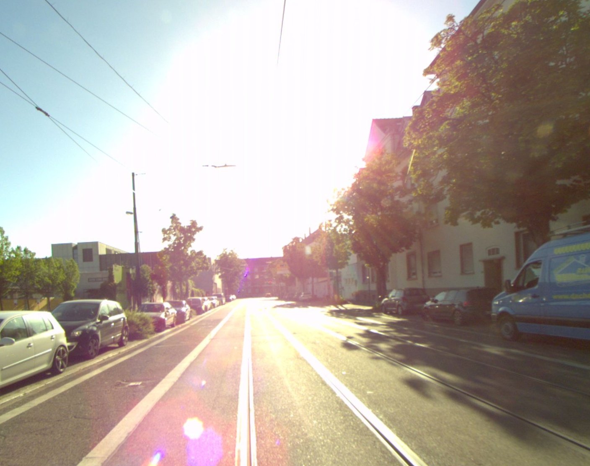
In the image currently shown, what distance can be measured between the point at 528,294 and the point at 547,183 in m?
3.74

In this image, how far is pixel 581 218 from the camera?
1553 cm

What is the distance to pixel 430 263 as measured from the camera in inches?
1055

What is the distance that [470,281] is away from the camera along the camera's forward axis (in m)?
22.1

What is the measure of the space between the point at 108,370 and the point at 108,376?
993 mm

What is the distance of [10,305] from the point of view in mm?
40403

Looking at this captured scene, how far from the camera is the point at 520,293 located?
1071cm

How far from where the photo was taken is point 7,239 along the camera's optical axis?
3745cm

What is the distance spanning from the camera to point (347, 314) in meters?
23.3

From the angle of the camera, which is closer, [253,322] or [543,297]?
[543,297]

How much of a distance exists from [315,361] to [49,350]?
5.84 metres

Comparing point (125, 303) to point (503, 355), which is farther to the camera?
point (125, 303)

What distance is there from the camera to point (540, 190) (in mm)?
12157

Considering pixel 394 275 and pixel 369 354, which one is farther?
pixel 394 275

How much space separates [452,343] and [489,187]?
4.81 m

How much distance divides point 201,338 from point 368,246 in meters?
15.4

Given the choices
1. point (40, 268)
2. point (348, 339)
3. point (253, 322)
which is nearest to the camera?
point (348, 339)

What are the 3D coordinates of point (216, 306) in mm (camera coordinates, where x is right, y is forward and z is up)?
(-9610, 44099, -8807)

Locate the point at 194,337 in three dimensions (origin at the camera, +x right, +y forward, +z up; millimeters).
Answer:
(-4119, 14572, -4214)

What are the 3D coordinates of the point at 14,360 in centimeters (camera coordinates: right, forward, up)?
(-503, 589, -221)

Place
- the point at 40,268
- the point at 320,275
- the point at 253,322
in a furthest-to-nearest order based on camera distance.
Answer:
1. the point at 320,275
2. the point at 40,268
3. the point at 253,322

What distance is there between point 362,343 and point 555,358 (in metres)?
4.30

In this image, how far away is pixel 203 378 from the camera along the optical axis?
23.6 ft
